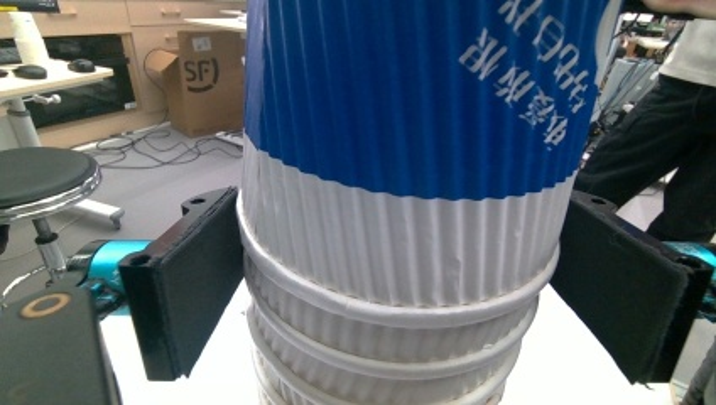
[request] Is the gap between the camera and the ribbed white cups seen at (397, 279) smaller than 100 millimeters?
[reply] Yes
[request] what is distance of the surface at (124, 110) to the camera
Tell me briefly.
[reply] Along the camera's viewing axis, the surface at (124, 110) is 2382 millimeters out.
